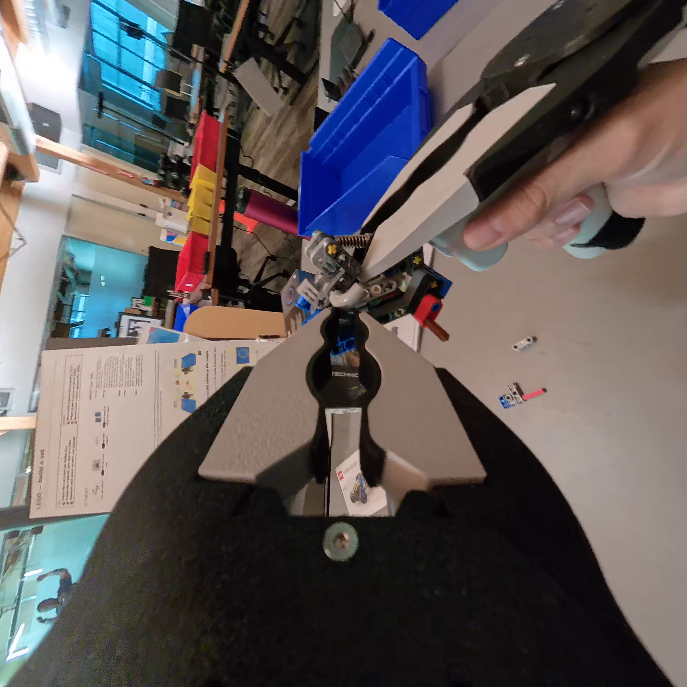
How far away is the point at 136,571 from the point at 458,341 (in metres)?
0.412

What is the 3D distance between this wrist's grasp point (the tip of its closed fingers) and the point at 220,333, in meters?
0.454

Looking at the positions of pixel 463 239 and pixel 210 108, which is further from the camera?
pixel 210 108

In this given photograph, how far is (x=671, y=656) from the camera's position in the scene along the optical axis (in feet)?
0.745

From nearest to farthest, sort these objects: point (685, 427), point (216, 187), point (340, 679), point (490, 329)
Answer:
point (340, 679)
point (685, 427)
point (490, 329)
point (216, 187)

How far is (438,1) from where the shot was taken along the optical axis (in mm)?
518

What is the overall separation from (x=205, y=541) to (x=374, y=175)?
1.669 feet

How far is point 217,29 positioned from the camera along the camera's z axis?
104.27 inches

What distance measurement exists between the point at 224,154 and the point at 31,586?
6.362 m

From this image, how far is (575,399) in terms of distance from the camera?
0.296 metres

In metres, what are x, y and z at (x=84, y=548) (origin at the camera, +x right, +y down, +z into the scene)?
(-3.796, 3.008, 4.232)

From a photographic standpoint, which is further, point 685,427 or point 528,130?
point 685,427

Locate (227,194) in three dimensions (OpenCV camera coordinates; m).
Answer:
(-0.775, -0.998, 1.929)

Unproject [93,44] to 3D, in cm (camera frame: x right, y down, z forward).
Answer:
(-417.3, -498.5, 481.2)

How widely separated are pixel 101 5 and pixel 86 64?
889 millimetres

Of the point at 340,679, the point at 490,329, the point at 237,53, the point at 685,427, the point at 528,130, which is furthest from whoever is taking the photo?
the point at 237,53

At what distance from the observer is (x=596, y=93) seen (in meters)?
0.096

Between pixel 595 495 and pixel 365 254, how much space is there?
0.323 m

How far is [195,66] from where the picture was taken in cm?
401.6

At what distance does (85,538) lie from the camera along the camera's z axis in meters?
4.267

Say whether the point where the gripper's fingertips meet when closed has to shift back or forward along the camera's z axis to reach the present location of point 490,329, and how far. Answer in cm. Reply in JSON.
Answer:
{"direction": "forward", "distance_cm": 22.0}

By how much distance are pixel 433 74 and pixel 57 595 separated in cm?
658.2

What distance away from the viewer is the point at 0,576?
13.692ft

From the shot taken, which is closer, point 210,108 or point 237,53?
point 237,53

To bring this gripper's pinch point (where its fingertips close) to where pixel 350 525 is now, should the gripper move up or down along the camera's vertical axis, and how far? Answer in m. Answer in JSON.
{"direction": "down", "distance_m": 0.048}

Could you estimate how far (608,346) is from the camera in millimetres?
280

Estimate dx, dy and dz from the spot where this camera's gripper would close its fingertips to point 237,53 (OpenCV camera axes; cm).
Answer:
(-98.2, -268.3, 252.5)
